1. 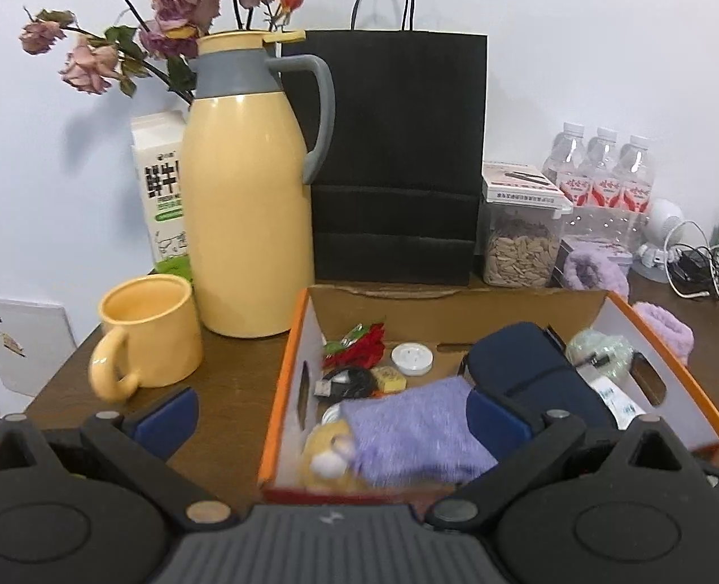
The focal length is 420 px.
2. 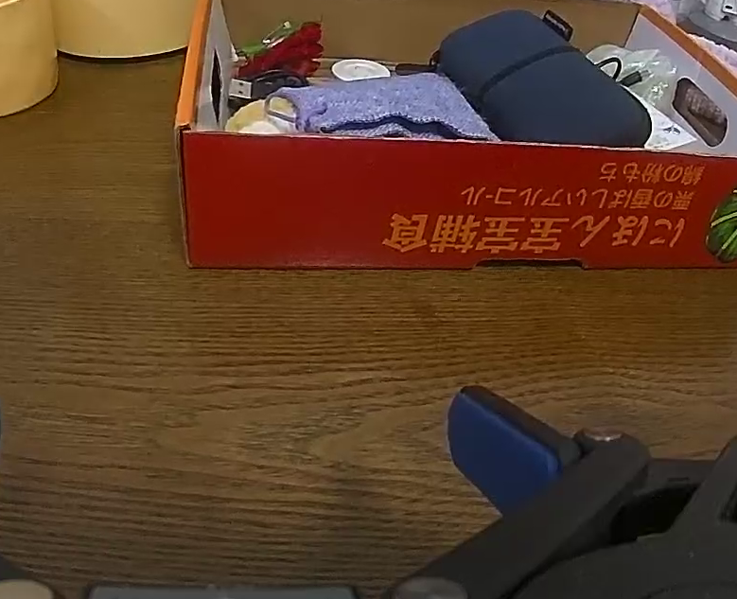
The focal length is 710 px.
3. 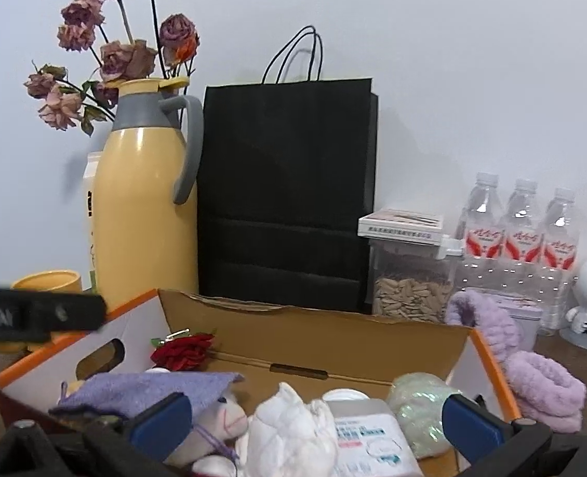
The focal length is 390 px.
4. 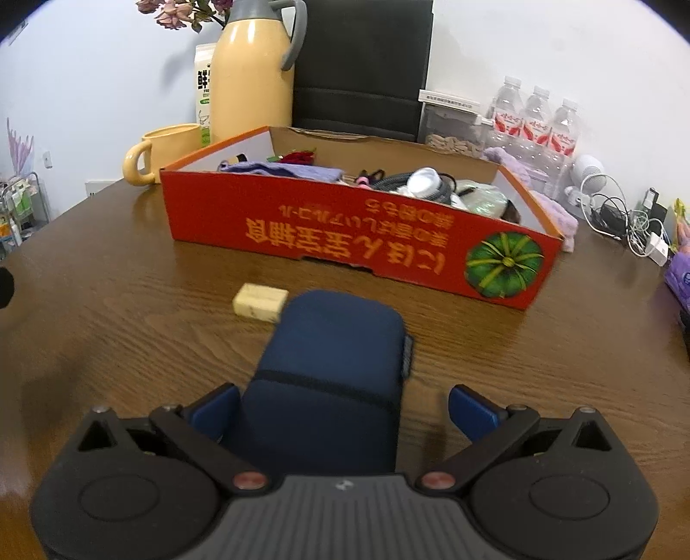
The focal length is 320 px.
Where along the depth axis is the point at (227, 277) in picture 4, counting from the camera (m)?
0.235 m
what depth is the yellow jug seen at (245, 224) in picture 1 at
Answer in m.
0.391 m
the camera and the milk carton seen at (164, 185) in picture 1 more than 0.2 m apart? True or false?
true
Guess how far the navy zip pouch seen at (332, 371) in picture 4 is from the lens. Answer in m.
0.131 m
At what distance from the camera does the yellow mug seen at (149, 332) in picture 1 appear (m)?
0.339 m
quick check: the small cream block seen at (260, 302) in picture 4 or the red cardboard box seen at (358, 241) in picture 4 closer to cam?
the small cream block
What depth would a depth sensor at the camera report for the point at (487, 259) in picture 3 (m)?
0.503 m
